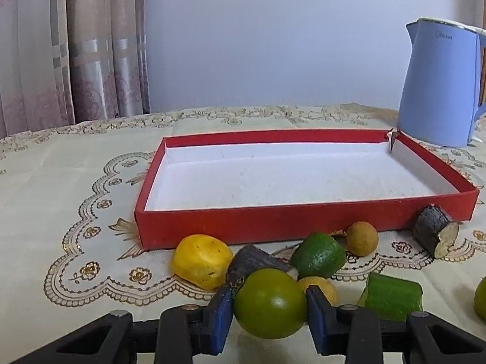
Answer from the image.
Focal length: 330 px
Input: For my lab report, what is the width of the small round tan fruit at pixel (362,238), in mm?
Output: around 26 mm
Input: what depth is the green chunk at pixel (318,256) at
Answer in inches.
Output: around 8.3 in
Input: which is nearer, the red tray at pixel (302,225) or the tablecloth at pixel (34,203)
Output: the red tray
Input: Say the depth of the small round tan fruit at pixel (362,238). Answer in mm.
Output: around 239 mm
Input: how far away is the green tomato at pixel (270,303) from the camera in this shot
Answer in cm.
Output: around 13.1 cm
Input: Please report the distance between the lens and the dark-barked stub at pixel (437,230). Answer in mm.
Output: around 237 mm
